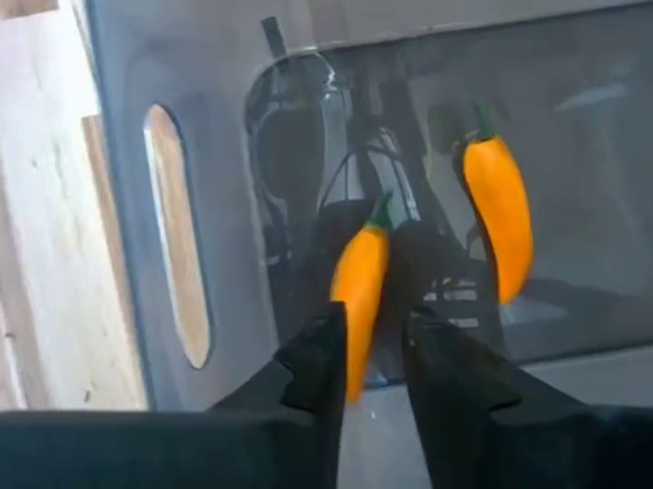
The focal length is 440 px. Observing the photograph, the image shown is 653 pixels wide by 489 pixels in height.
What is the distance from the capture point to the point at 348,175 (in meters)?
0.155

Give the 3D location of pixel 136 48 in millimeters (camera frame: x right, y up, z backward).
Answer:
(-67, 70, -158)

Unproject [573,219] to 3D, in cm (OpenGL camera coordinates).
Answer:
(8.7, 0.9, -15.2)

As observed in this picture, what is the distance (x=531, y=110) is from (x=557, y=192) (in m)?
0.030

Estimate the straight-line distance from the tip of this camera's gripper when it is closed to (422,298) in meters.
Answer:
0.049

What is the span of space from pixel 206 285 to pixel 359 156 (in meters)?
0.071

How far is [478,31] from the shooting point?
0.502ft

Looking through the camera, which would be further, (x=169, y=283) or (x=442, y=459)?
(x=169, y=283)

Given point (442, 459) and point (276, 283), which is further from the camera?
point (276, 283)

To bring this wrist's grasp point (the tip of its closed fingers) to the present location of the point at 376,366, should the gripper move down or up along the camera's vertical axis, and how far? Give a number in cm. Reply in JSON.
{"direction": "down", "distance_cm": 2.3}

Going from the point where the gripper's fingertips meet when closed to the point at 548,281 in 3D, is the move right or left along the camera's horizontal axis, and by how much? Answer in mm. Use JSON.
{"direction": "right", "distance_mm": 65}

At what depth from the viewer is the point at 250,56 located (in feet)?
0.513

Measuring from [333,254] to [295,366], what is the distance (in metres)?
0.086

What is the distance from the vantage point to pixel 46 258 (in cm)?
15.8

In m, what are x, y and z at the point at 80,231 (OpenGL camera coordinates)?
(-0.087, 0.005, -0.158)

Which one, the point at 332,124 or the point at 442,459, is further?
the point at 332,124

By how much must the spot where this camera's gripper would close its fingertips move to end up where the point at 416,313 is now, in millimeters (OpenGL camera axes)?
(7, 5, 11)

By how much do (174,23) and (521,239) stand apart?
5.51 inches

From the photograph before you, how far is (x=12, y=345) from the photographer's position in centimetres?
15.9

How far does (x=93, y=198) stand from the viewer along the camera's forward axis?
0.158m

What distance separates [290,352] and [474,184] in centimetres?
9.3

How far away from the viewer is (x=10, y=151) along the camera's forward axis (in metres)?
0.159

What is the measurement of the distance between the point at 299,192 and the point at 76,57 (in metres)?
0.093

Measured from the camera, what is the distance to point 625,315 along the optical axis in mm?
150

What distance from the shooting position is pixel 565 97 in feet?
0.499
